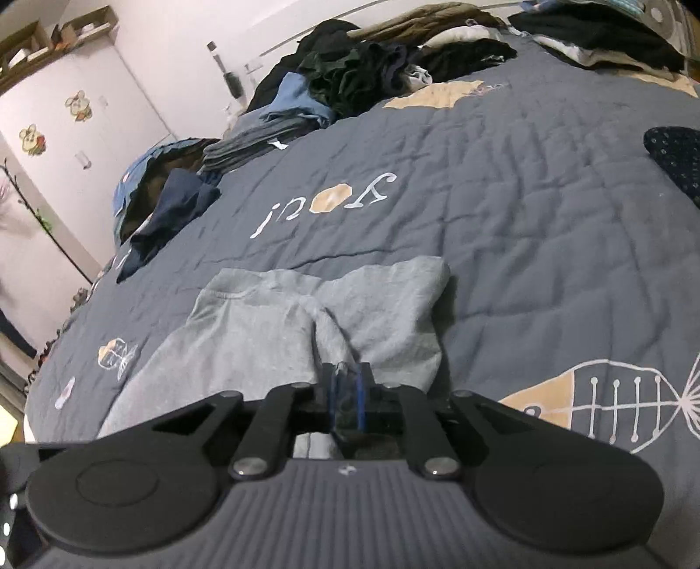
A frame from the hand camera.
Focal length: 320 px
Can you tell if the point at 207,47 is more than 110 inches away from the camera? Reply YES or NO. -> NO
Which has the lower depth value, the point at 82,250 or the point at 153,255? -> The point at 153,255
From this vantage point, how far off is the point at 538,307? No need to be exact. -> 7 inches
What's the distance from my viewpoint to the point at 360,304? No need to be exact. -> 8 inches
